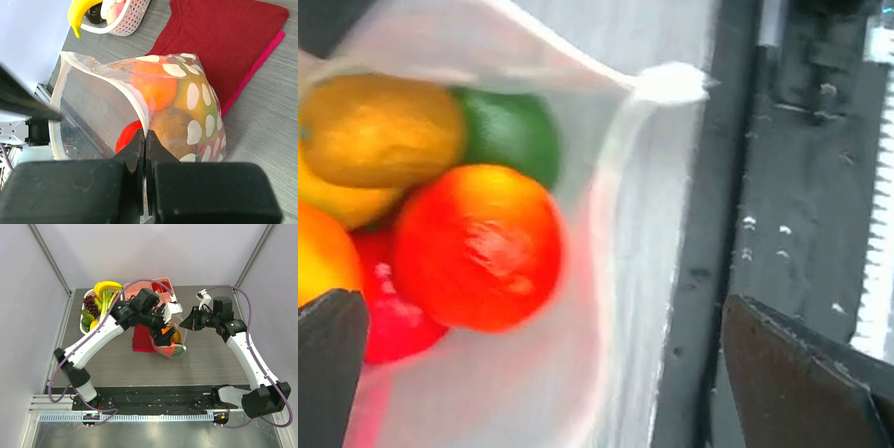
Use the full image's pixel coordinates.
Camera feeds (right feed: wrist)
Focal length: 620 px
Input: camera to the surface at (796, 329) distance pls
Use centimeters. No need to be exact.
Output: approx. 12 cm
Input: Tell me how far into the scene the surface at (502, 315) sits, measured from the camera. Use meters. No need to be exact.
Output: approx. 0.26 m
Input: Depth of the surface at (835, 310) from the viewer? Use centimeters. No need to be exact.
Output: approx. 47 cm
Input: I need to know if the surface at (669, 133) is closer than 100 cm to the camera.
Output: yep
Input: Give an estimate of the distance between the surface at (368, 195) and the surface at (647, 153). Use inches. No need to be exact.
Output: approx. 9 in
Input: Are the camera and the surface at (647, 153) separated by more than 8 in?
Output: yep
